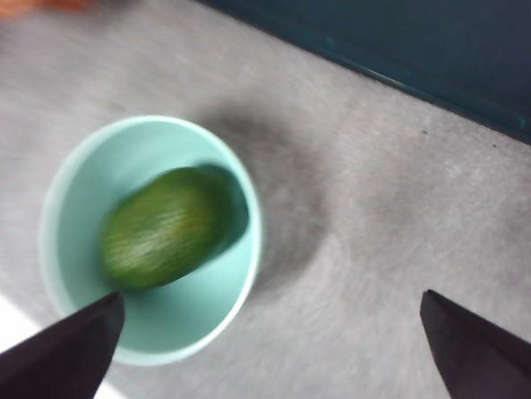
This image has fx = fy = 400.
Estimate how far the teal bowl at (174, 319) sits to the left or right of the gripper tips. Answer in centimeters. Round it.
5cm to the left
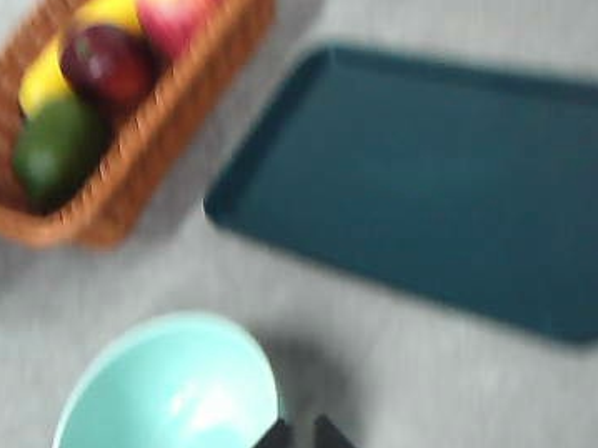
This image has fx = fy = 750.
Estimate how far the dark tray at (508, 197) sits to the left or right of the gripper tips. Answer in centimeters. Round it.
11cm to the right
